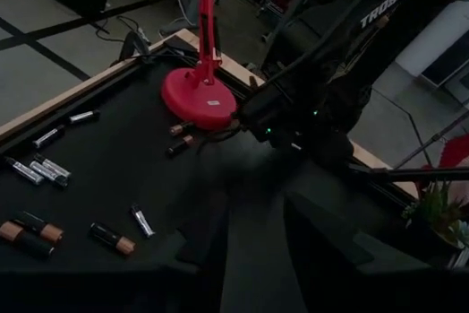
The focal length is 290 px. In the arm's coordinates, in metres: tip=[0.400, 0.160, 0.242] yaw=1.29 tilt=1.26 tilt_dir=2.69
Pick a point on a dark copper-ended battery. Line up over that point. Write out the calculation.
Dark copper-ended battery: at (12, 232)
Where the gripper would land: below the picture
Gap right in the picture ≈ -0.120 m
Gap up in the picture ≈ 0.084 m
Picture right, in the arm's axes = (cos(yaw), sin(yaw)) = (cos(1.29), sin(1.29)) = (0.277, 0.961)
Picture up, in the arm's axes = (-sin(yaw), cos(yaw)) = (-0.961, 0.277)
Move = gap right × picture right + gap up × picture up = -0.120 × (0.277, 0.961) + 0.084 × (-0.961, 0.277) = (-0.114, -0.092) m
Target = tip + move = (0.400, 0.160) + (-0.114, -0.092) = (0.286, 0.068) m
Length of the move = √((-0.114)² + (-0.092)²) = 0.146 m
Already lined up (within 0.02 m)? 0.146 ≥ 0.02, so no
